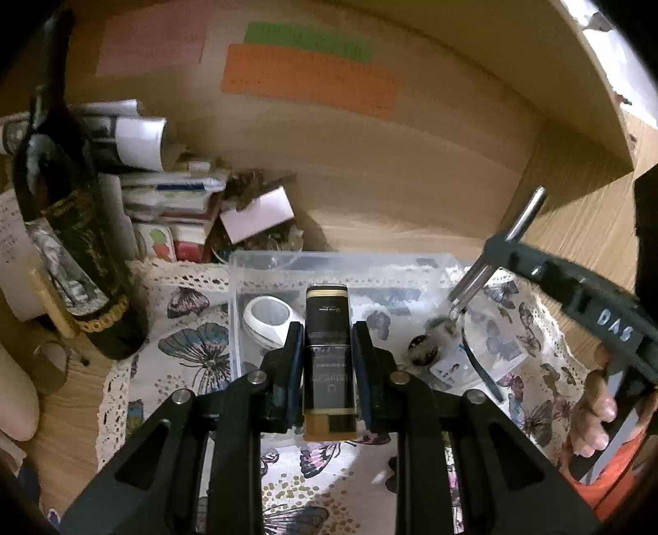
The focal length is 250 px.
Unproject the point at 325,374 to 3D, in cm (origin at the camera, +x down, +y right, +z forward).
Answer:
(4.7, -0.2, 10.2)

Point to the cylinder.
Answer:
(526, 215)

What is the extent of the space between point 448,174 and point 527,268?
28.5cm

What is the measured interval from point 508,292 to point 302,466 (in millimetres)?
434

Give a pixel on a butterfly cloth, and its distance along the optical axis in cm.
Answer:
[184, 350], 18.8 cm

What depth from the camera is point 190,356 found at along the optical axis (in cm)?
18.7

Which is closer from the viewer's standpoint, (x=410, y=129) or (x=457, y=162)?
(x=410, y=129)

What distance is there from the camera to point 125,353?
0.17 meters

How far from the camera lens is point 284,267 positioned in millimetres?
249

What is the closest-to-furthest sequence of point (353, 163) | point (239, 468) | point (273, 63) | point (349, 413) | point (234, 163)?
point (239, 468) → point (349, 413) → point (273, 63) → point (234, 163) → point (353, 163)

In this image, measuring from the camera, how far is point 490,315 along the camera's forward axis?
331mm

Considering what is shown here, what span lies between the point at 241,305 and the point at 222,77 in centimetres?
24.8

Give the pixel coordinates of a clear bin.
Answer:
(246, 263)

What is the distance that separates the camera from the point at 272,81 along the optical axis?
217 mm

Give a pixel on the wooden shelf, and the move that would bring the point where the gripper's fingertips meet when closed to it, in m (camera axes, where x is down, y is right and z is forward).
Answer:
[411, 198], offset (-0.138, 0.125, 0.230)

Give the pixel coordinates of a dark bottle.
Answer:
(70,230)

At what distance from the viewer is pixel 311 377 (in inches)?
4.00

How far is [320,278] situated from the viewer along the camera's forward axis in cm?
29.3

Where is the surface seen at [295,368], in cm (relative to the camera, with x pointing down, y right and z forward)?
(3.8, -1.3, 8.7)

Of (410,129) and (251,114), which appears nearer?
(251,114)

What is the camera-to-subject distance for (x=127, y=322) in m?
0.16

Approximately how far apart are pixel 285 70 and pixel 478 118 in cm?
28.2
